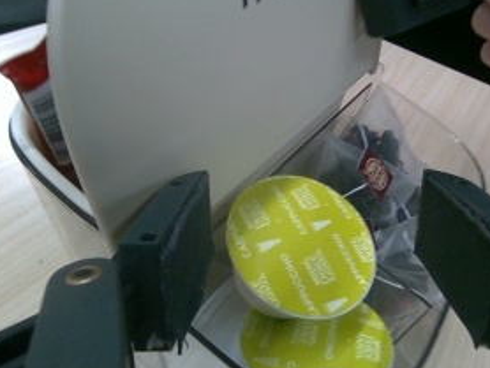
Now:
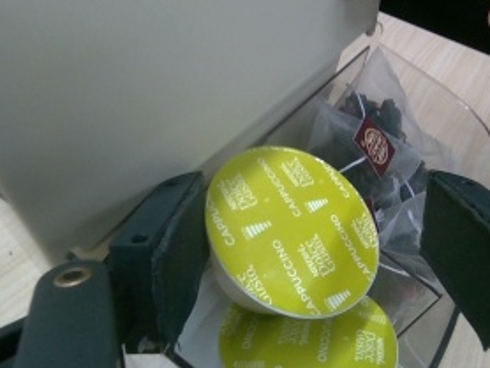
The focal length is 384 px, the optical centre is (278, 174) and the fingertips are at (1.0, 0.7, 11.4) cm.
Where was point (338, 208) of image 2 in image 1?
[340, 228]
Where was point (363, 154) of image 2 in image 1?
[365, 180]
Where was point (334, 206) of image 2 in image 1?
[336, 226]
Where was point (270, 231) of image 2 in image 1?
[280, 246]
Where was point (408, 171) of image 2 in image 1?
[404, 196]
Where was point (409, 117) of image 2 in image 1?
[406, 146]
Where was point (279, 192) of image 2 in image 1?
[288, 214]
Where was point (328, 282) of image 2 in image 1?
[328, 290]
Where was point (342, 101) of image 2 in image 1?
[347, 131]
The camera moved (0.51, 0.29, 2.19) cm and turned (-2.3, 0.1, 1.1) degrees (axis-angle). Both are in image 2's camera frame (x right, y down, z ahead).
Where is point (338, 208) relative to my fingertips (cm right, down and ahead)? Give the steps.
In image 1: (340, 228)
Lens distortion: small
Without the rotation = (340, 228) rotated by (2.3, -0.1, -1.1) degrees = (340, 211)
Shift in y = 211 - 208 = 3 px, too small to triangulate
Estimated depth ≈ 11.7 cm
Right of the camera = (x - centre x) * depth / focal length = (338 - 278) * 11.7 / 384 = 1.8 cm
Down from the camera = (y - centre y) * depth / focal length = (208 - 174) * 11.7 / 384 = 1.0 cm
From the fingertips = (right, down, depth) - fingertips = (1.8, 1.0, 11.7) - (1.0, 0.7, 11.4) = (0.8, 0.3, 0.3) cm
Between the fingers? yes
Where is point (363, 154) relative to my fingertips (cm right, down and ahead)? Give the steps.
In image 1: (365, 180)
Lens distortion: small
Without the rotation = (365, 180) rotated by (2.3, -0.1, -1.1) degrees = (364, 163)
Shift in y = 163 - 154 = 9 px, too small to triangulate
Estimated depth ≈ 15.0 cm
Right of the camera = (x - centre x) * depth / focal length = (363 - 278) * 15.0 / 384 = 3.3 cm
Down from the camera = (y - centre y) * depth / focal length = (154 - 174) * 15.0 / 384 = -0.8 cm
From the fingertips = (right, down, depth) - fingertips = (3.3, -0.8, 15.0) - (1.0, 0.7, 11.4) = (2.3, -1.5, 3.6) cm
Between the fingers? no
